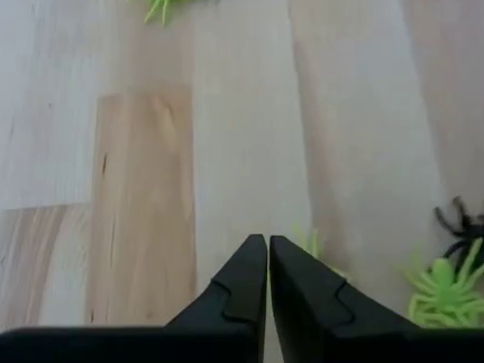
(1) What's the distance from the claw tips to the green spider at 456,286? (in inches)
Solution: 2.4
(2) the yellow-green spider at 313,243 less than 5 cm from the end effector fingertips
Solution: Yes.
